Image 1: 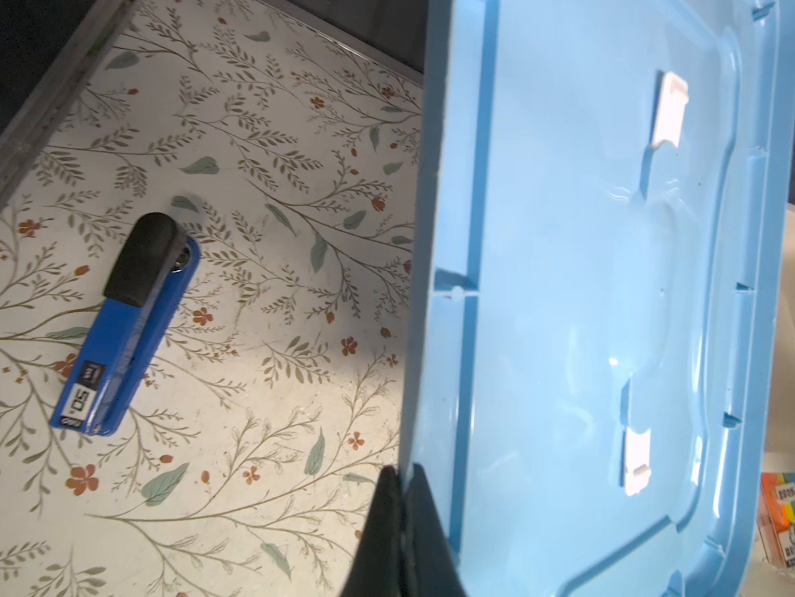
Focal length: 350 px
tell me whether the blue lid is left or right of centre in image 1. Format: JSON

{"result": "right"}

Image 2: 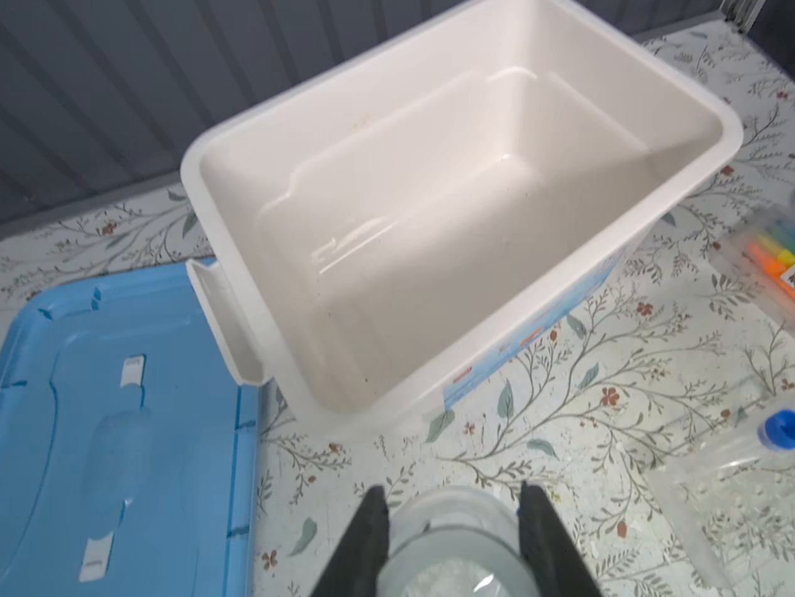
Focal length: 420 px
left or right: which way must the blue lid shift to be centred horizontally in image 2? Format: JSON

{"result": "right"}

